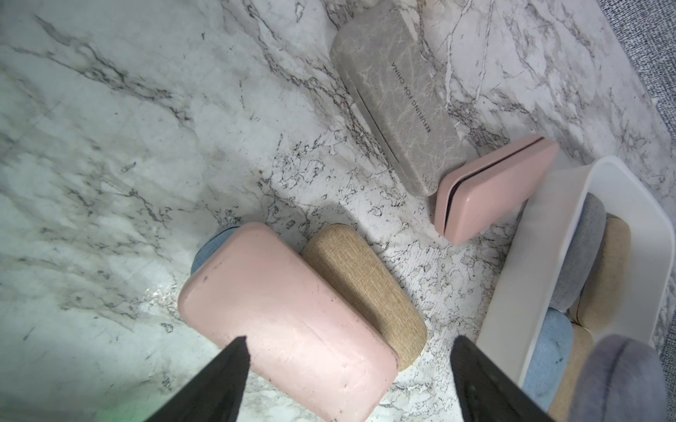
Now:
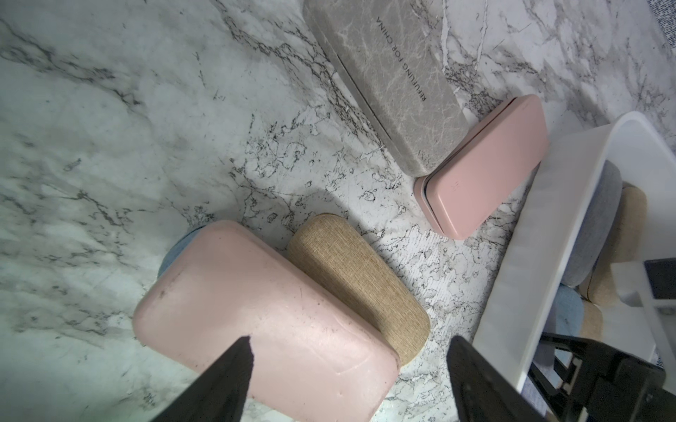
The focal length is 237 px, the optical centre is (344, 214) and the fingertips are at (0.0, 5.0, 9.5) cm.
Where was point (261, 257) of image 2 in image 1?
[288, 254]
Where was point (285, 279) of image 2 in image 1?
[305, 275]
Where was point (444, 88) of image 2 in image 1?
[447, 122]
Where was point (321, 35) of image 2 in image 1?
[344, 72]
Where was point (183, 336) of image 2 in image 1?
[219, 316]
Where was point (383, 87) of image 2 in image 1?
[395, 118]
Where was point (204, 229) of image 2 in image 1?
[240, 228]
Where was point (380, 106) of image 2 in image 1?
[391, 134]
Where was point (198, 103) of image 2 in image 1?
[236, 122]
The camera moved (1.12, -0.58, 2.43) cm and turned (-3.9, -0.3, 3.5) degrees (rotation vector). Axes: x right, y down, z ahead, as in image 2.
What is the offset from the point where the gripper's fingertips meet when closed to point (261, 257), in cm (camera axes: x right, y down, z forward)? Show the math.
In image 1: (288, 254)
Lens distortion: small
With the camera's turn undone = (288, 254) rotated by (3.9, 0.3, -3.5) degrees = (292, 241)
Shift in x = 292 - 261 = 31 px
Pixels from centre = 292 - 344 = -52 px
Depth = (focal length * move right - pixels from centre * move ahead) / shift = (237 * 1.12 - (-52) * 2.43) / 31 = (265.44 - (-126.36)) / 31 = 391.8 / 31 = 12.6 cm
Right of the camera ≈ -4.4 cm
Down from the camera ≈ 2.1 cm
From the fingertips = (right, down, depth) - fingertips = (-4.4, 2.1, 12.6) - (0.0, 5.0, 9.5) = (-4.4, -2.9, 3.1) cm
Between the fingers? no
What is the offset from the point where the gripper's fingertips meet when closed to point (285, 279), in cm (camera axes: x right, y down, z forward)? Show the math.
In image 1: (305, 275)
Lens distortion: small
With the camera's turn undone = (305, 275) rotated by (3.9, 0.3, -3.5) degrees = (310, 260)
Shift in x = 310 - 285 = 25 px
Pixels from centre = 310 - 344 = -34 px
Depth = (focal length * move right - pixels from centre * move ahead) / shift = (237 * 1.12 - (-34) * 2.43) / 25 = (265.44 - (-82.62)) / 25 = 348.06 / 25 = 13.9 cm
Right of the camera ≈ -3.5 cm
Down from the camera ≈ 3.6 cm
From the fingertips = (right, down, depth) - fingertips = (-3.5, 3.6, 13.9) - (0.0, 5.0, 9.5) = (-3.5, -1.4, 4.4) cm
Between the fingers? no
